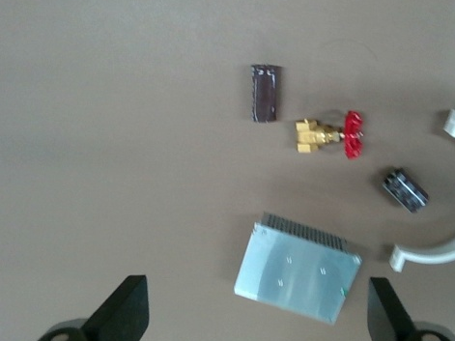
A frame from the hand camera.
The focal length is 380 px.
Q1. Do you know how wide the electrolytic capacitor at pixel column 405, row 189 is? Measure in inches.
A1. Approx. 1.1 in.

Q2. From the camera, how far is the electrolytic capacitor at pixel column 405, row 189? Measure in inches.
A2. Approx. 16.5 in.

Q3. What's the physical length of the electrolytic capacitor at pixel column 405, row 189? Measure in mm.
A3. Approx. 54 mm.

